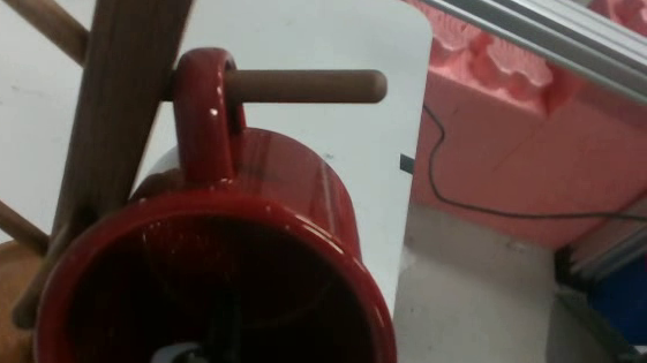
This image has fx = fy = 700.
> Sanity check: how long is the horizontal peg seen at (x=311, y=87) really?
44 mm
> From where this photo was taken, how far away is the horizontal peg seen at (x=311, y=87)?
189 mm
